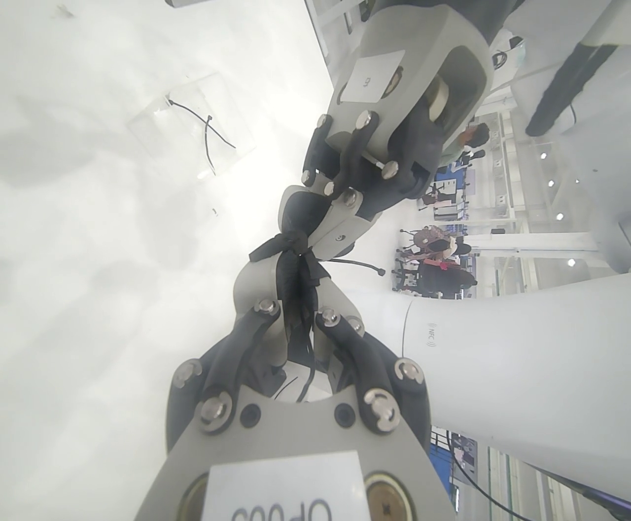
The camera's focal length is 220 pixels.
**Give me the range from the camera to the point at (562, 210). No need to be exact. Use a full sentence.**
Relative to the camera, the point at (562, 210) sits at a depth of 158 inches.

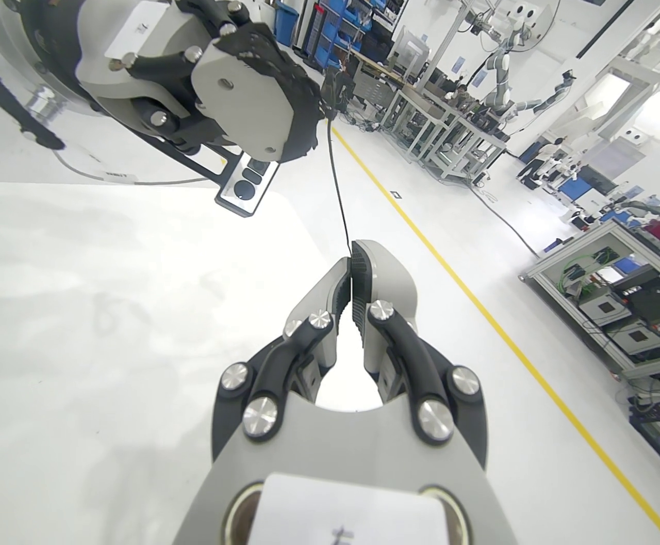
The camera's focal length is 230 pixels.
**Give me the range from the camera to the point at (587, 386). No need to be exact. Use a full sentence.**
Relative to the camera, the point at (587, 386) sits at a depth of 74 inches.

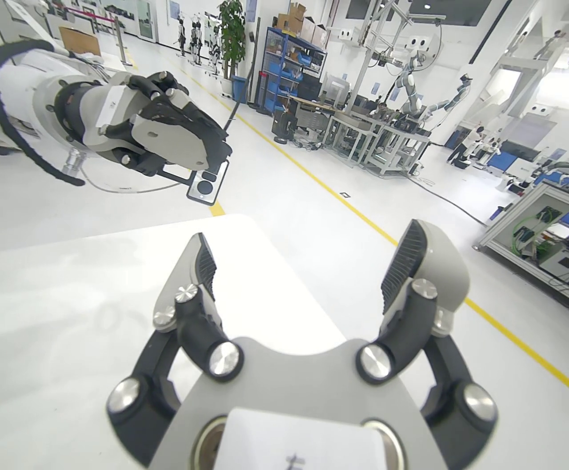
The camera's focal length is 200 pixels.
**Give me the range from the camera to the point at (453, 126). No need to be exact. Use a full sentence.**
Relative to the camera, the point at (453, 126) sits at a depth of 202 inches.

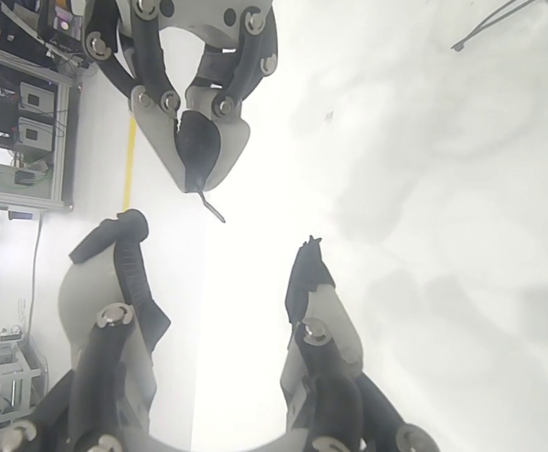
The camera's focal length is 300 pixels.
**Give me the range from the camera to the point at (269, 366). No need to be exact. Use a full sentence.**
Relative to the camera, the point at (269, 366) sits at a depth of 14 inches.

